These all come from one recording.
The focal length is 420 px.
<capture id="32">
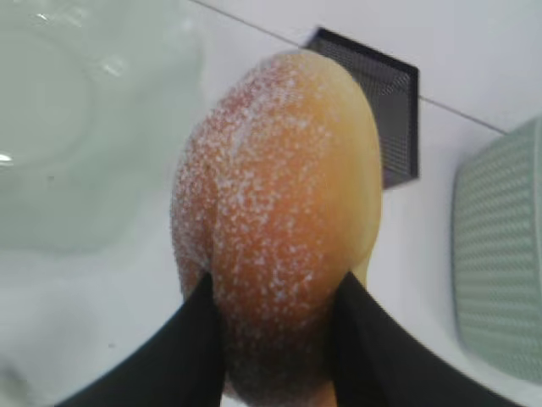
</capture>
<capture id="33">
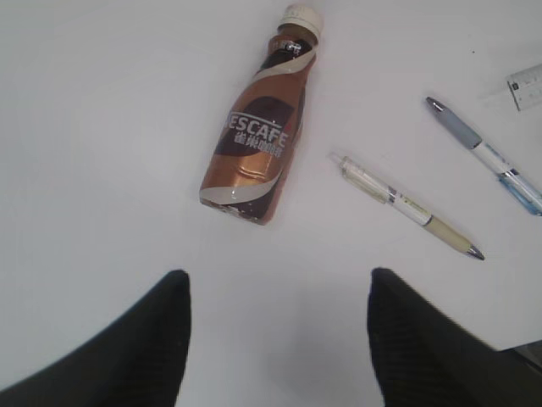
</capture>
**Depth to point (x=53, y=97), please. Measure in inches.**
I'd estimate 13.8 inches.

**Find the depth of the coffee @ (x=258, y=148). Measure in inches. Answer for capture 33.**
Roughly 11.5 inches from the viewpoint.

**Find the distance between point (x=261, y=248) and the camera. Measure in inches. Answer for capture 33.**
I'd say 13.7 inches.

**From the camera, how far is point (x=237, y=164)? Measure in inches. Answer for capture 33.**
Around 11.4 inches.

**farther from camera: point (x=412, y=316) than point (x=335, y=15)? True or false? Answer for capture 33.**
false

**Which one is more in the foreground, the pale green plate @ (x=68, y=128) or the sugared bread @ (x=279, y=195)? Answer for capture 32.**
The nearer one is the sugared bread.

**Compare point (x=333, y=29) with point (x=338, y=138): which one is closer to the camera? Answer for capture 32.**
Should be point (x=338, y=138).

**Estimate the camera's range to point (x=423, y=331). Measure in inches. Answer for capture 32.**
I'd estimate 14.1 inches.

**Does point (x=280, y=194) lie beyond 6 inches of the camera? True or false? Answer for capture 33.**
true

